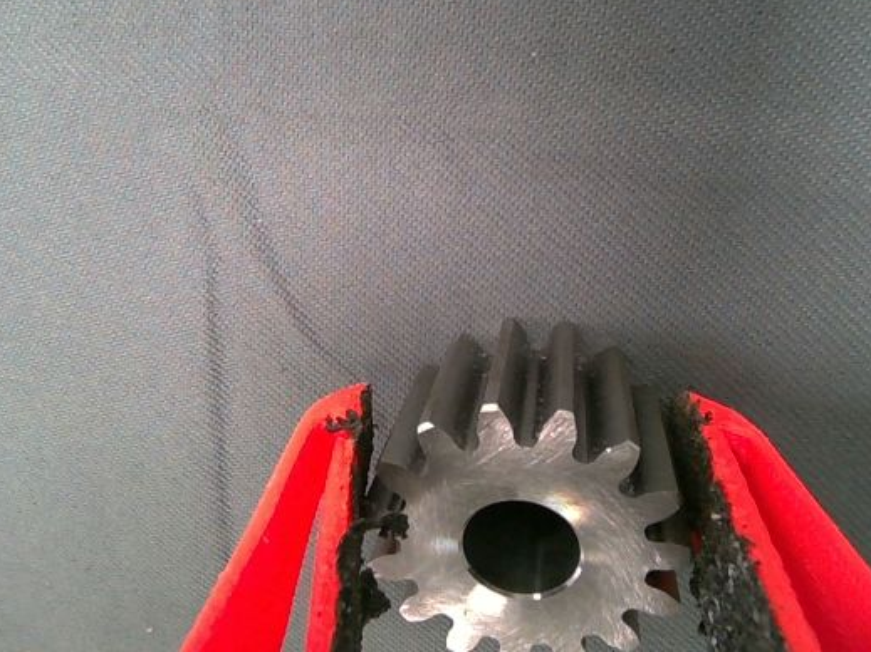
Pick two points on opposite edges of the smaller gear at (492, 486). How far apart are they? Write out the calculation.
True span ≈ 3.6 cm
Endpoints: (380, 486), (675, 486)
Apparent span = 675 - 380 = 295 px
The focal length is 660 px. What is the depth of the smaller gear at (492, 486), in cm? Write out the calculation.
Depth = focal length * true span / apparent span = 660 * 3.6 / 295 = 8.1 cm
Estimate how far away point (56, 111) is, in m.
0.10
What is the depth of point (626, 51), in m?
0.09
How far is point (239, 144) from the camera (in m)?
0.10
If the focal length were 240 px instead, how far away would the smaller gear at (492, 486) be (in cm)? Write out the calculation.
Depth = focal length * true span / apparent span = 240 * 3.6 / 295 = 2.9 cm
